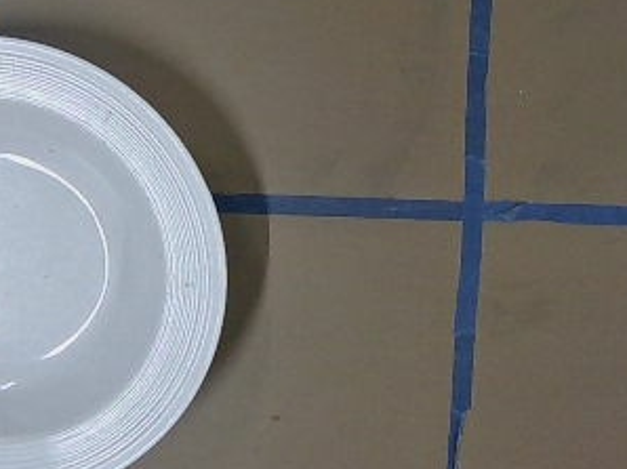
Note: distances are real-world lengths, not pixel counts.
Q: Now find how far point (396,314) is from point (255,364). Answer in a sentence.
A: The direct distance between point (255,364) and point (396,314) works out to 3.0 in.
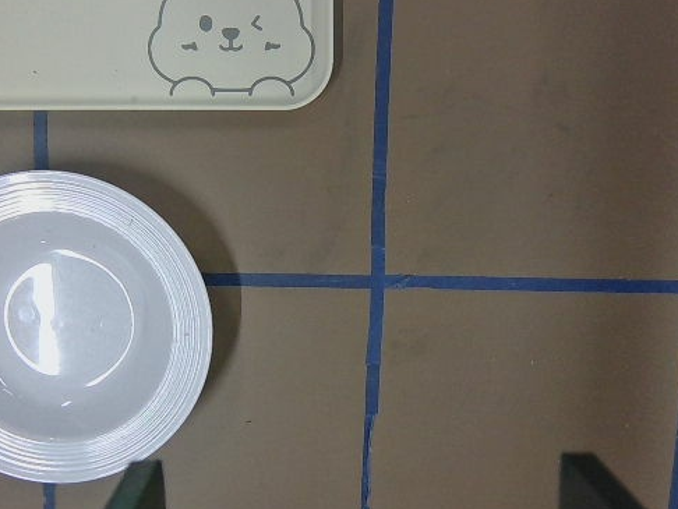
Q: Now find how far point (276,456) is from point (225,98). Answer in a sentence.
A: The direct distance between point (225,98) and point (276,456) works out to 10.7 in.
